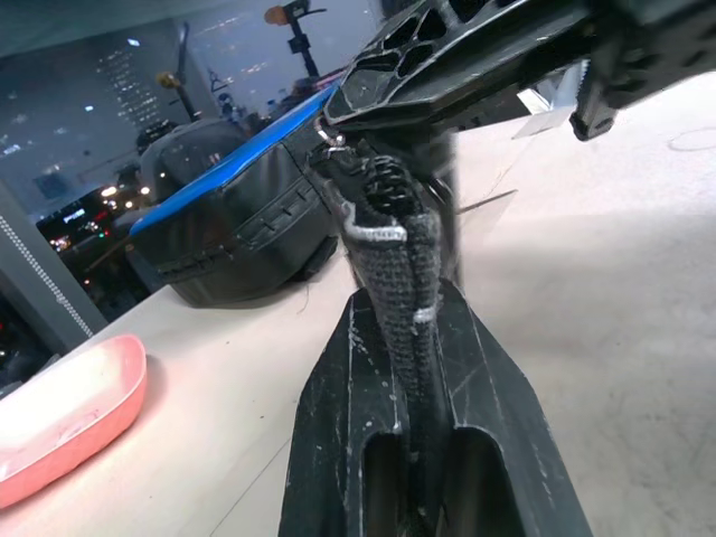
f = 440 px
What's the depth of the black fabric located at (391, 229) in this frame in centimeters?
6.3

What is the range offset of point (242, 498) behind point (348, 170) in centimeters?
13.7

Nearer to camera: point (684, 326), or point (355, 111)?
point (355, 111)

Point (327, 357) is how far from the camera in centimeters?
7.0

Depth ordering question: point (632, 386) in front of point (391, 356) relative to the camera? True or false?
False

Estimate how far point (327, 357) lies from the black fabric located at (391, 229) in the physical scene. Use centimeters.
2.3

